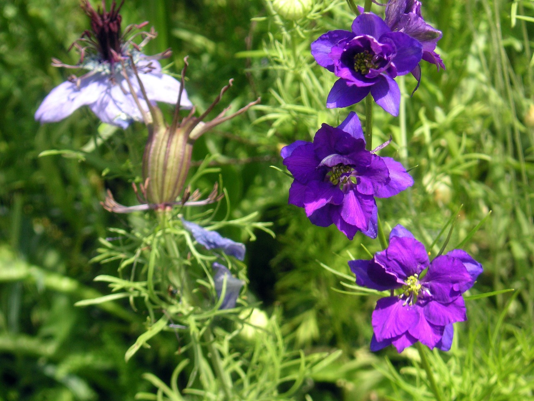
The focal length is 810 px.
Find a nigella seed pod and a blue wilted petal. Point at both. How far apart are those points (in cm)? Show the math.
Nigella seed pod: at (171, 153), depth ≈ 20.3 cm
Blue wilted petal: at (215, 240), depth ≈ 20.8 cm
Difference in the image plane ≈ 2.5 cm
Depth difference = 20.8 − 20.3 = 0.5 cm
Total distance = √(difference in the image plane² + depth difference²) = √(2.5² + 0.5²) = 2.5 cm
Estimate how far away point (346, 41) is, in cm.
17.3
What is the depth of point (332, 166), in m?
0.18
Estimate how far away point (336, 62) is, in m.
0.17
